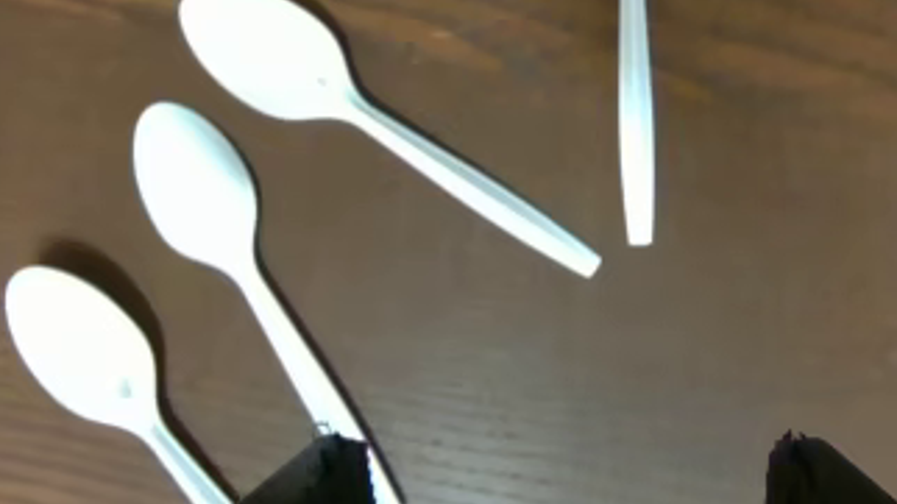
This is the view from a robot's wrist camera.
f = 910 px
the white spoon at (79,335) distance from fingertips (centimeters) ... 27.1
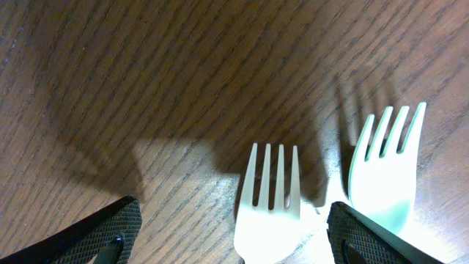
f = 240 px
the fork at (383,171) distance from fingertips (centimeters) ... 6.2
